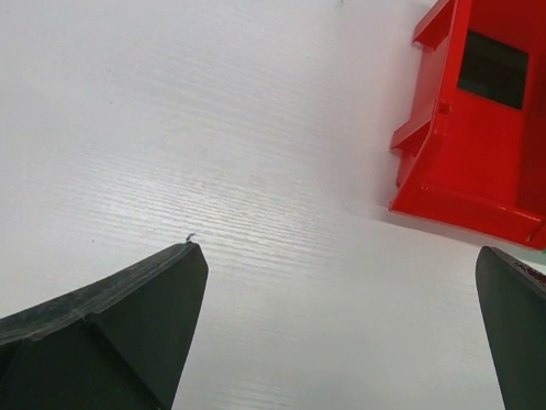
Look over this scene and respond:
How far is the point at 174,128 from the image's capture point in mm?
324

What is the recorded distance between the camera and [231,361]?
305 millimetres

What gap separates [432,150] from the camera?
0.268 metres

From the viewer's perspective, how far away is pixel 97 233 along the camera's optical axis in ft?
1.010

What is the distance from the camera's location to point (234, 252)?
31.5 centimetres

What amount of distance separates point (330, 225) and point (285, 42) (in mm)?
135

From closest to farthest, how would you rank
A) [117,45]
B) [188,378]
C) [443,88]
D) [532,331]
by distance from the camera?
[532,331], [443,88], [188,378], [117,45]

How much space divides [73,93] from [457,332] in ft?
0.986

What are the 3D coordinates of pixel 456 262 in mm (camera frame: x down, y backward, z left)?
(42, -333, -134)

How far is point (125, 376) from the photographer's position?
0.352 ft

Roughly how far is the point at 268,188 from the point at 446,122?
125 millimetres

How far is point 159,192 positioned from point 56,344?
236 mm

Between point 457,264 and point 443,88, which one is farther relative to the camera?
point 457,264

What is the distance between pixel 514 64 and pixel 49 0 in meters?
0.338

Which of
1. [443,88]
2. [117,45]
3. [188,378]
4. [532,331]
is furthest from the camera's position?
[117,45]

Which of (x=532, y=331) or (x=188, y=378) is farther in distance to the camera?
(x=188, y=378)

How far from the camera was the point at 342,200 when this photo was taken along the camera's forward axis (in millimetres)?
330

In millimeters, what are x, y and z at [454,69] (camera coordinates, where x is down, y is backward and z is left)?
(-81, -269, -107)

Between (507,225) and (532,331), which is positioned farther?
(507,225)

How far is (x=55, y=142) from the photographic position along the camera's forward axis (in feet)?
1.029

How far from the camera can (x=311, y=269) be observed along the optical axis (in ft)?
1.049

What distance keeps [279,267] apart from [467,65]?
214mm

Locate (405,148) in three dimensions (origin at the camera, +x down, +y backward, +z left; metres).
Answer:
(-0.039, -0.326, -0.094)
